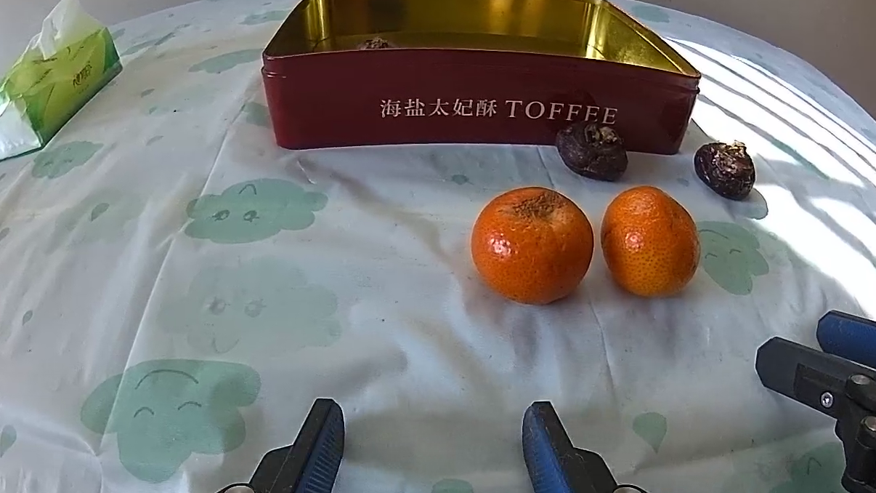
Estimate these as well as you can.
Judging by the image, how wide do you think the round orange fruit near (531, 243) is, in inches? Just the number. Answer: 1.6
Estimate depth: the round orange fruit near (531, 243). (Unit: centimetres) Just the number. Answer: 13.5
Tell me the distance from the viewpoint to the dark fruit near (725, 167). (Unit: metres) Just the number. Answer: 0.192
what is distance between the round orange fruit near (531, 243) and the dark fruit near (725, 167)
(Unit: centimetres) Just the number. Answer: 14.6
